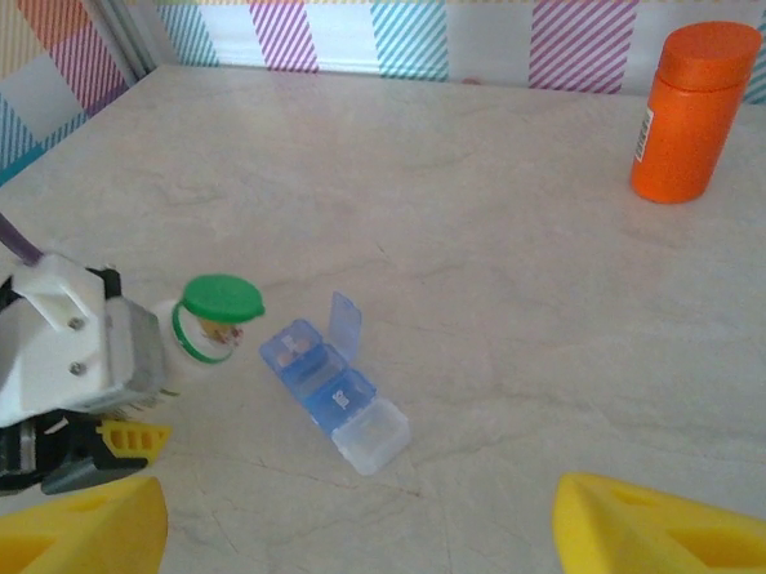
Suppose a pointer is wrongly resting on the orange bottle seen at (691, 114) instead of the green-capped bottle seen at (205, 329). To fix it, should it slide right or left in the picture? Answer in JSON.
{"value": "left"}
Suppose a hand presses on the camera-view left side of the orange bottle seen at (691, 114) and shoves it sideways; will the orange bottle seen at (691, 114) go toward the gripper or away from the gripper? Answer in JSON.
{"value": "away from the gripper"}
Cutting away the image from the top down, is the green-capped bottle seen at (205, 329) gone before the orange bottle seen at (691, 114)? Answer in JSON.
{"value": "no"}
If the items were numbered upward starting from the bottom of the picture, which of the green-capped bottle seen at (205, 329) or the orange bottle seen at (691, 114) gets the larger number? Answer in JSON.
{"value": "the orange bottle"}
